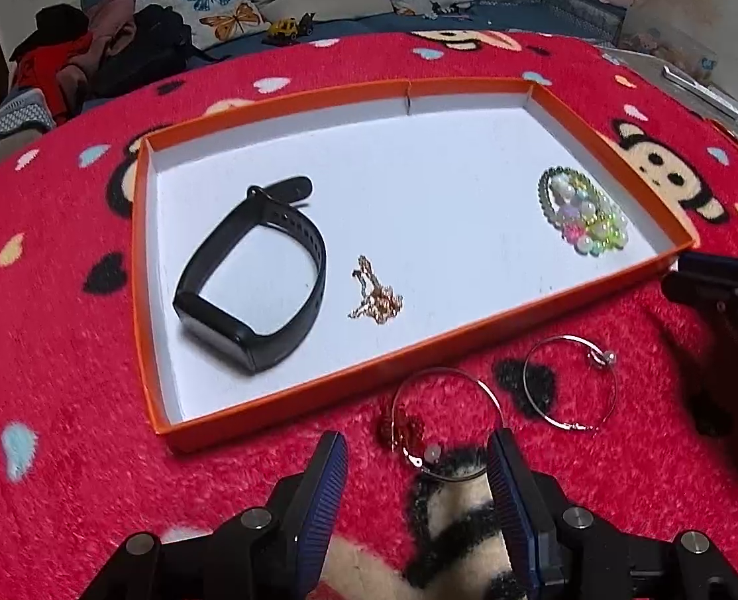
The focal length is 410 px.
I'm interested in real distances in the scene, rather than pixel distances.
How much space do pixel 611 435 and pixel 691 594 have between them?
0.127m

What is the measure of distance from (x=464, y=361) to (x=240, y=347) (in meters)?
0.096

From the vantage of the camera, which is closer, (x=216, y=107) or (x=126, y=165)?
(x=126, y=165)

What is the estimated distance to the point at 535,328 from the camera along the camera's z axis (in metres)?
0.188

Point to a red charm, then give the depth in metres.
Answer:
(407, 429), 0.157 metres

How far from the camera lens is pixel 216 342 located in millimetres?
159

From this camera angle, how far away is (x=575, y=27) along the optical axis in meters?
1.507

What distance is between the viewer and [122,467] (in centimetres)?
14.3

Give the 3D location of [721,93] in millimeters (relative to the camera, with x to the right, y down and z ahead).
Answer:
(1531, -1003, 1138)

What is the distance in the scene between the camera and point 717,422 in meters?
0.154

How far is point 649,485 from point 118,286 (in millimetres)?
287

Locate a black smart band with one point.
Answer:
(254, 284)

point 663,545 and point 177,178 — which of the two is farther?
point 177,178

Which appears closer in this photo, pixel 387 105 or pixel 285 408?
pixel 285 408

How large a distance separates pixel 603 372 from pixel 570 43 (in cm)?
52.7

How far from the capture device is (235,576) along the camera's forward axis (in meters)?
0.059

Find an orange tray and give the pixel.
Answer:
[607, 152]

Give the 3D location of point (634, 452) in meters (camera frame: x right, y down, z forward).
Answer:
(0.122, 0.069, 0.149)

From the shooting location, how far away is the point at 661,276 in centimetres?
21.5

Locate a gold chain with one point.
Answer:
(373, 297)

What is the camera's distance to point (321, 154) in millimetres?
251
